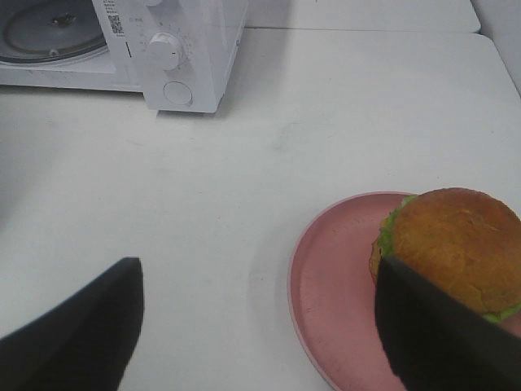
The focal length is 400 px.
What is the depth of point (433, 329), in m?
0.089
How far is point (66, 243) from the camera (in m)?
0.425
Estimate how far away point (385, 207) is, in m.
0.418
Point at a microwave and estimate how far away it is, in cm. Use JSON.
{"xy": [168, 50], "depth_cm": 44.7}
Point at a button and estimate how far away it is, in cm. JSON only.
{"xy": [176, 91], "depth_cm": 50.8}
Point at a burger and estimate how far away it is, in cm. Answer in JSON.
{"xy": [457, 235], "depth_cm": 29.0}
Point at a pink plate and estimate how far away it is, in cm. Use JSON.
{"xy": [330, 283], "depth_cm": 37.9}
